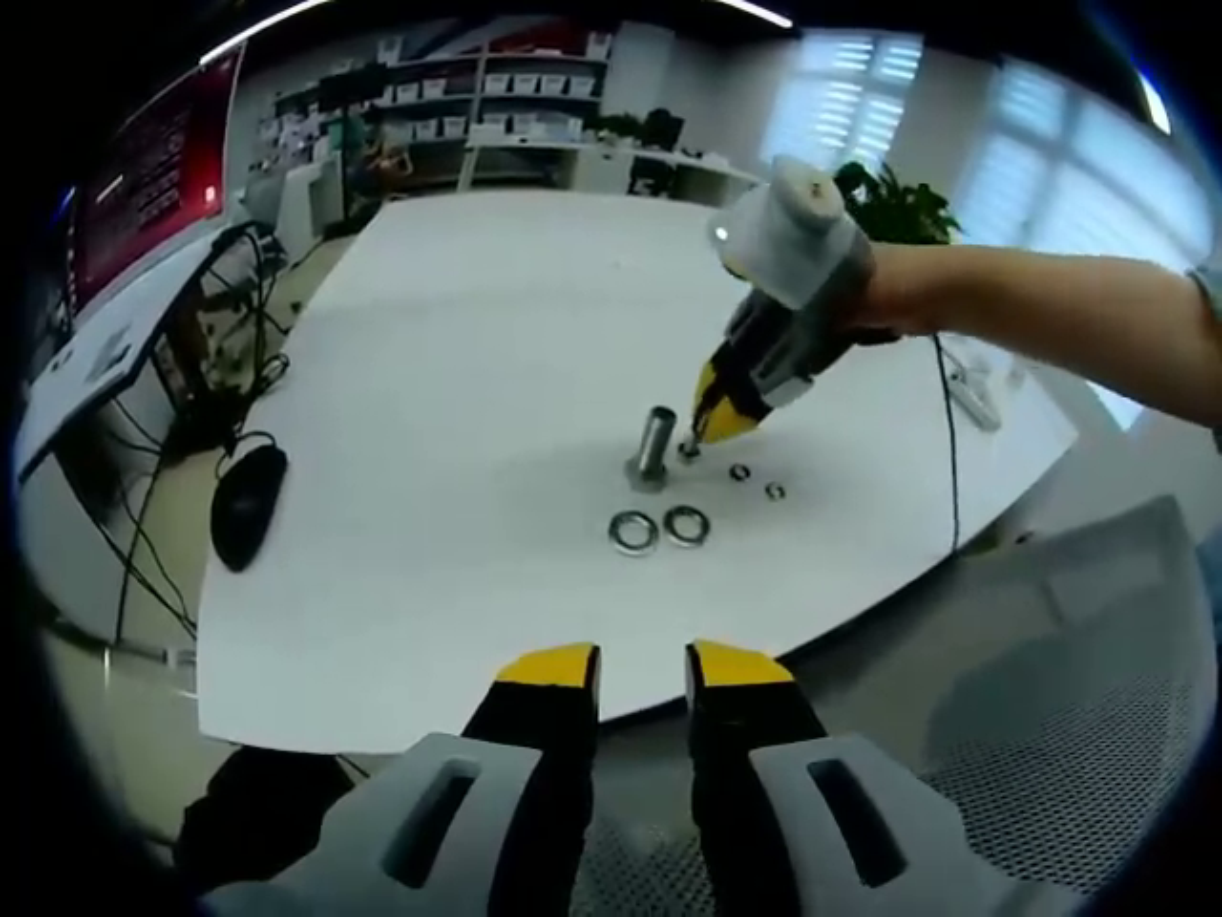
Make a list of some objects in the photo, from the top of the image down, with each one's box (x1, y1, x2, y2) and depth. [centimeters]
- white desk: [458, 136, 760, 206]; 243.5 cm
- green potted plant: [834, 162, 960, 245]; 68.5 cm
- white desk: [199, 191, 1075, 753]; 34.6 cm
- metal bolt: [624, 405, 676, 493]; 31.2 cm

